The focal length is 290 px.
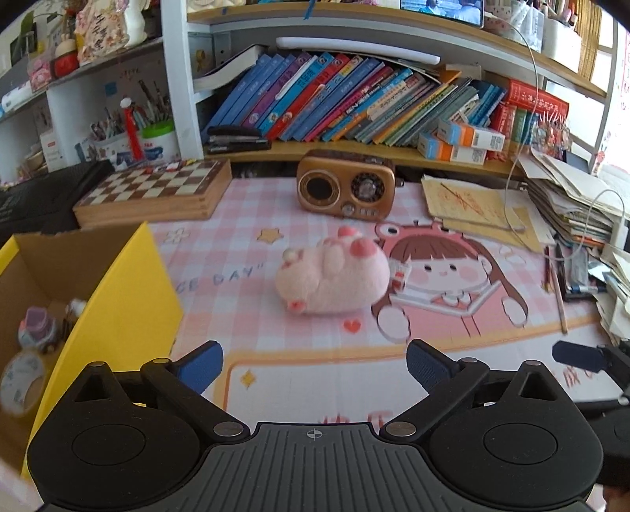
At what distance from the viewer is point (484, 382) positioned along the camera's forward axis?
7.9cm

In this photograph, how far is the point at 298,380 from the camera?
244mm

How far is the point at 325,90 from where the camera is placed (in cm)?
49.8

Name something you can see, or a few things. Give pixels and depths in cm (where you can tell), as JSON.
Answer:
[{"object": "yellow cardboard box", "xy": [118, 295], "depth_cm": 17.7}, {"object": "shelf", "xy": [354, 148]}, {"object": "pink plush pig", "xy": [333, 278], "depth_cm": 25.7}, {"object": "chessboard box", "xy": [158, 193], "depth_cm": 40.2}, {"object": "small clock", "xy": [22, 380]}, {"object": "pink desk mat", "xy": [244, 276], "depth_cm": 33.8}]

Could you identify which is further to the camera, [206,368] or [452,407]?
[206,368]

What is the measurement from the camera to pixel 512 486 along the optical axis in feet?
0.114

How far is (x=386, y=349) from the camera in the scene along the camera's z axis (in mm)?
267

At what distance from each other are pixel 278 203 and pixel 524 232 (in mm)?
423

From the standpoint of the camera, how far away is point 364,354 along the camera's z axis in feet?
0.866

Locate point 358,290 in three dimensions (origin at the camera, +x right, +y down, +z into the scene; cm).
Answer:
(3.8, 1.7, 26.1)

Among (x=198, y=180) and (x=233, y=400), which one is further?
(x=198, y=180)

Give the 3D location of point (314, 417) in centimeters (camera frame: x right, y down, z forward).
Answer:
(-0.1, 11.9, 21.9)

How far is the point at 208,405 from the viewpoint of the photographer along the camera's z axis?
6.8 cm

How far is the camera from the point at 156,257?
0.765 ft

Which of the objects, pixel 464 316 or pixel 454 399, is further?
pixel 464 316

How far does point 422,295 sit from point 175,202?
14.52 inches

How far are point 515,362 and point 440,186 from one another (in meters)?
0.360

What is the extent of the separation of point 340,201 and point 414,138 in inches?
11.55
